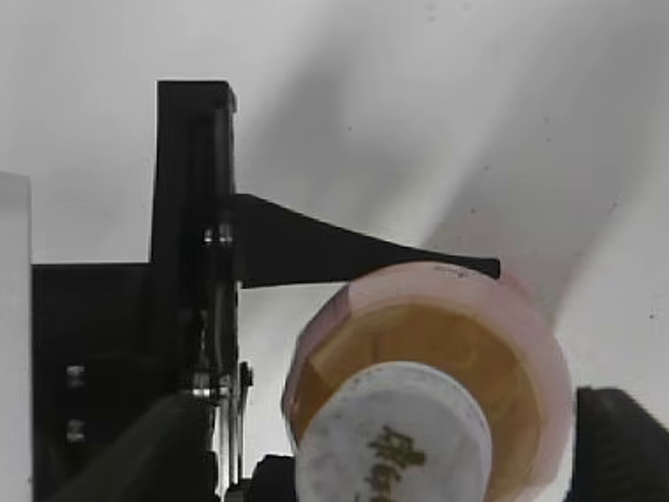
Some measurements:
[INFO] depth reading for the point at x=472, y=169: 33.3 centimeters
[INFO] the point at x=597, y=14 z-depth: 32.1 centimeters
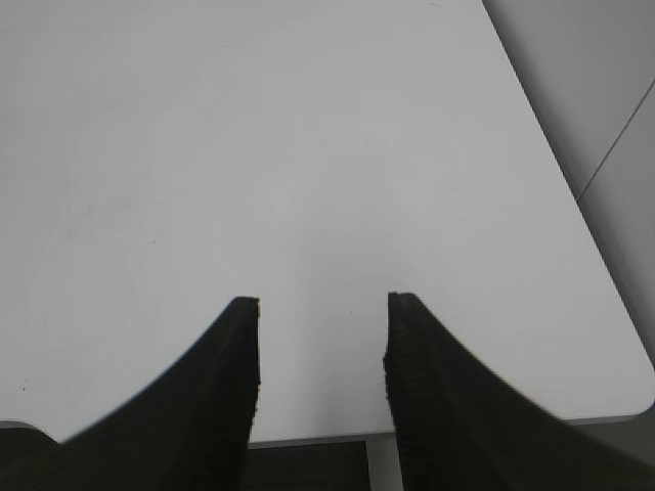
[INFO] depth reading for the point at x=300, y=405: 34.3 centimeters
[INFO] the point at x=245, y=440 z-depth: 10.4 centimeters
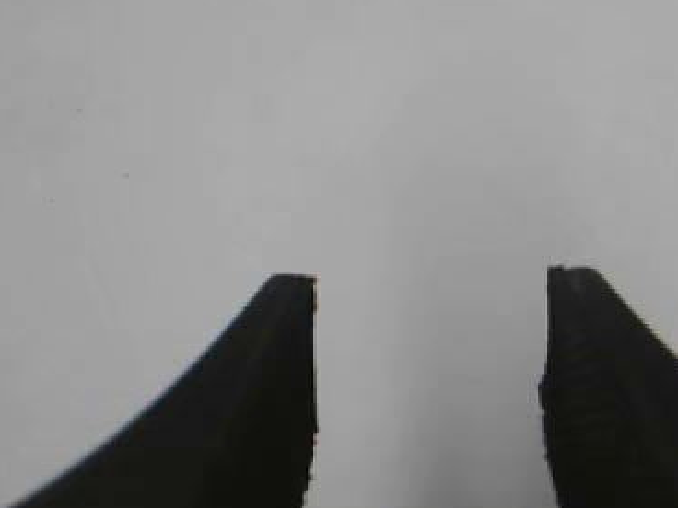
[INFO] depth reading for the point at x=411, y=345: 37.9 centimeters
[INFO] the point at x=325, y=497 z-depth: 35.3 centimeters
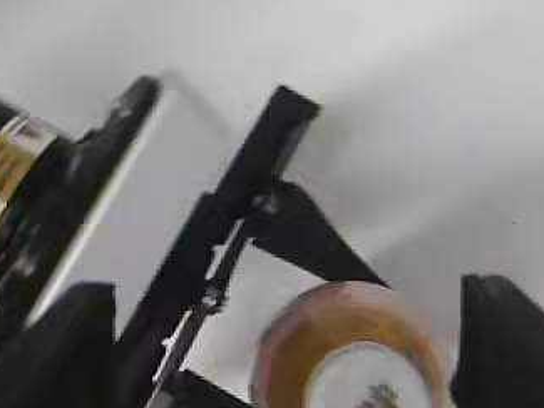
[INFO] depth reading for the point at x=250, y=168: 27.5 centimeters
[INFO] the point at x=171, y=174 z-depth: 20.0 centimeters
